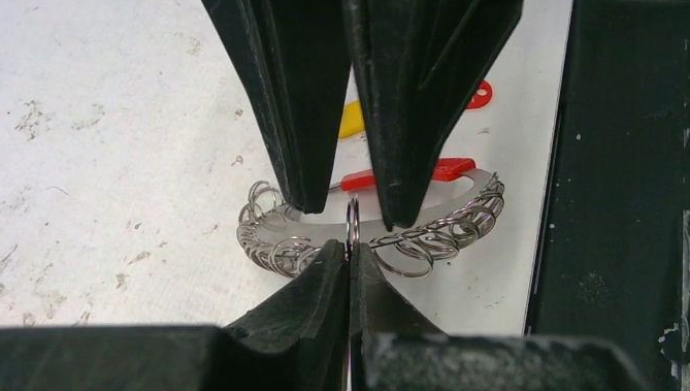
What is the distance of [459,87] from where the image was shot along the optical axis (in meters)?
0.127

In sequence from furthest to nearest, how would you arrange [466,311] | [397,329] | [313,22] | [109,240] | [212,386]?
1. [109,240]
2. [466,311]
3. [313,22]
4. [397,329]
5. [212,386]

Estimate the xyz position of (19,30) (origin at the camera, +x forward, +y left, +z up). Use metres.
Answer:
(0.379, 0.270, 0.137)

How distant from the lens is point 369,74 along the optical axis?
0.356ft

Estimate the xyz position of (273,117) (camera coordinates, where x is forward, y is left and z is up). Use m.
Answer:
(0.125, 0.020, 0.022)

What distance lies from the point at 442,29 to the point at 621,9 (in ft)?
0.786

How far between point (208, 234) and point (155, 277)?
0.037 metres

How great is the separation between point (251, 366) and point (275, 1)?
0.095m

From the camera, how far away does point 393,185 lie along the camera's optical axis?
117mm

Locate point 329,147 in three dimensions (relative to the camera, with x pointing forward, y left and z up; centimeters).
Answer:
(14.0, 0.5, 1.5)

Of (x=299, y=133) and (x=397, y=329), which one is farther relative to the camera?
(x=299, y=133)

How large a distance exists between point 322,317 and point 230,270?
0.173 meters

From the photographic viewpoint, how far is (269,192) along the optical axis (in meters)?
0.263

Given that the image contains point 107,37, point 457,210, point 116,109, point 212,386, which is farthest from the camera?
point 107,37

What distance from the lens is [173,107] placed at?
12.12 inches

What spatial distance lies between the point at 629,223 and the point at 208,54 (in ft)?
0.947

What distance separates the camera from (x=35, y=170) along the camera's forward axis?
305mm

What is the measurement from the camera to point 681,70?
250 millimetres

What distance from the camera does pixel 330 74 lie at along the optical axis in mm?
130

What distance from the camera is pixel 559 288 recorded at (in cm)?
21.0

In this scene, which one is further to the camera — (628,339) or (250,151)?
(250,151)

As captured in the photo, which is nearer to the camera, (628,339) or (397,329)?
(397,329)

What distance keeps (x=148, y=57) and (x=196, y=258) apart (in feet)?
0.567
